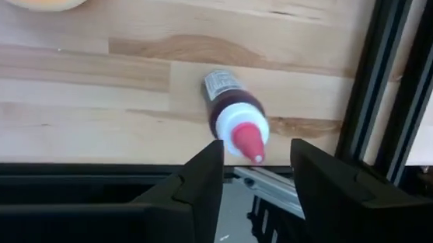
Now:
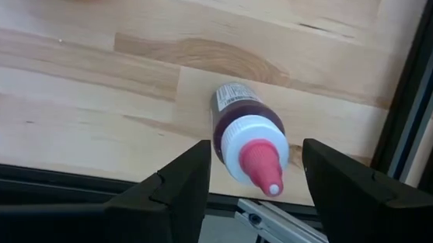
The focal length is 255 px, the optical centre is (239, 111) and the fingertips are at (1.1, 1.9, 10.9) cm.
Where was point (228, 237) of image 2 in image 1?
[228, 199]
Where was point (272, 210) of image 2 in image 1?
[263, 173]
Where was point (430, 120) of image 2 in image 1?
[388, 84]
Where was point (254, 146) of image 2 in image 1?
[242, 128]
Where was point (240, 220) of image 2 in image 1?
[237, 185]
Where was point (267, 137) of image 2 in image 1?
[252, 120]
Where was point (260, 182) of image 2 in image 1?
[248, 154]
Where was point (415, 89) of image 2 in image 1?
[374, 60]
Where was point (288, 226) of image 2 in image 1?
[278, 184]
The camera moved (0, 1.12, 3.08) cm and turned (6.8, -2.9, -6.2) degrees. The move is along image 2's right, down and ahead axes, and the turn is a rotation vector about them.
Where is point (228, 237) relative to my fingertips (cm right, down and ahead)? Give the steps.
Same point in image 1: (228, 199)
Lens distortion: small
Without the rotation = (228, 199) rotated by (-6.8, 2.9, 6.2) degrees = (229, 233)
Parallax in y = 233 - 237 = -4 px, too small to triangulate
Estimated depth ~ 22.0 cm
Right of the camera ~ -1.0 cm
Down from the camera ~ 11.1 cm
Offset = (right, down, depth) - fingertips = (-1.0, 11.1, 22.0) - (1.1, 1.9, 10.9) = (-2.1, 9.2, 11.1) cm
Would closing now pinch that exact spot? no
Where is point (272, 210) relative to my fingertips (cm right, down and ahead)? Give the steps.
Same point in image 1: (263, 173)
Lens distortion: small
Without the rotation = (263, 173) rotated by (-6.8, 2.9, 6.2) degrees = (268, 210)
Parallax in x = 268 - 272 = -4 px, too small to triangulate
Estimated depth ~ 21.0 cm
Right of the camera ~ 2.8 cm
Down from the camera ~ 8.3 cm
Offset = (right, down, depth) - fingertips = (2.8, 8.3, 21.0) - (1.1, 1.9, 10.9) = (1.7, 6.4, 10.1) cm
Would closing now pinch that exact spot? no
